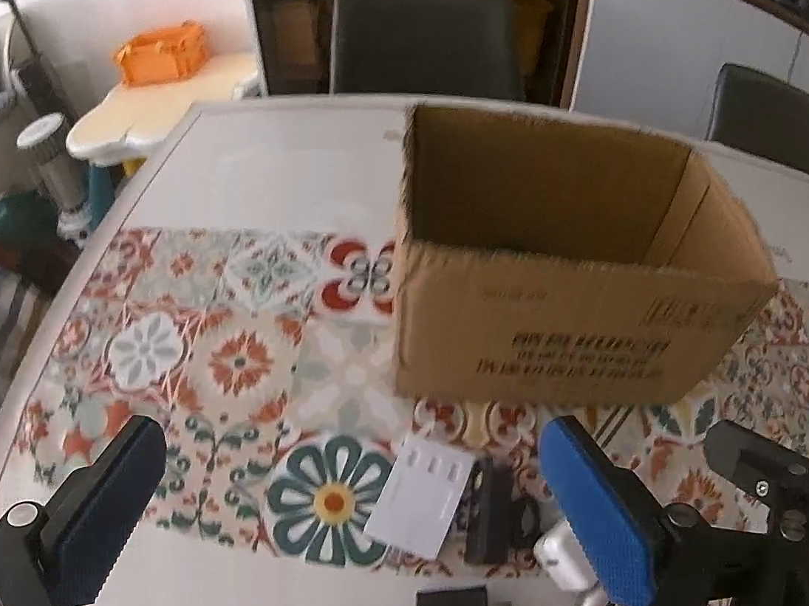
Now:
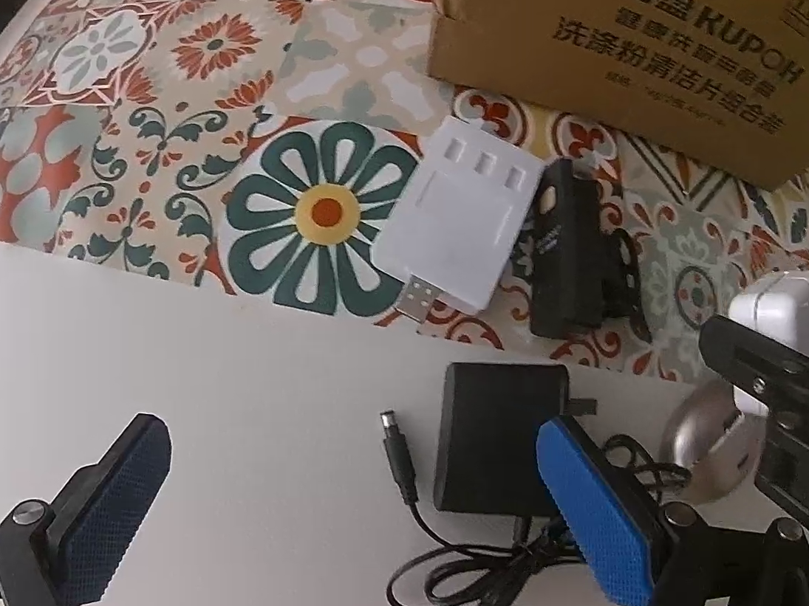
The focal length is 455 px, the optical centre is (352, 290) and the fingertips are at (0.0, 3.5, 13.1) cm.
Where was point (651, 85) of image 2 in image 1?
[553, 380]
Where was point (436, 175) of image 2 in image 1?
[402, 478]
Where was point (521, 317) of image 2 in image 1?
[463, 555]
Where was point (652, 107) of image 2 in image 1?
[558, 388]
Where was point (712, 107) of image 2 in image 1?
[603, 379]
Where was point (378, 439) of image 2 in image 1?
out of view
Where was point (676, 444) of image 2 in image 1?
out of view
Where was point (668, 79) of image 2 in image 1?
[564, 375]
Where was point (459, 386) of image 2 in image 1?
out of view
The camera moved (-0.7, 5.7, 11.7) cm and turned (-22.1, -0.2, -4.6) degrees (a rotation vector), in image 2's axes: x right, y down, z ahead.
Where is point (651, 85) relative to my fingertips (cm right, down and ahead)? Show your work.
In image 1: (553, 380)
Lens distortion: too large to triangulate
Depth by eye ≈ 16.1 cm
Right of the camera ≈ 13.8 cm
Down from the camera ≈ -9.5 cm
From the fingertips = (right, down, depth) - fingertips = (13.8, -9.5, 16.1) - (0.0, 3.5, 13.1) = (13.8, -13.0, 3.0) cm
Between the fingers? no
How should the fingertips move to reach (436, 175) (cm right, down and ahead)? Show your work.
In image 1: (402, 478)
Lens distortion: too large to triangulate
Depth by eye ≈ 17.6 cm
Right of the camera ≈ 3.3 cm
Down from the camera ≈ -4.6 cm
From the fingertips = (right, down, depth) - fingertips = (3.3, -4.6, 17.6) - (0.0, 3.5, 13.1) = (3.3, -8.1, 4.5) cm
Between the fingers? no
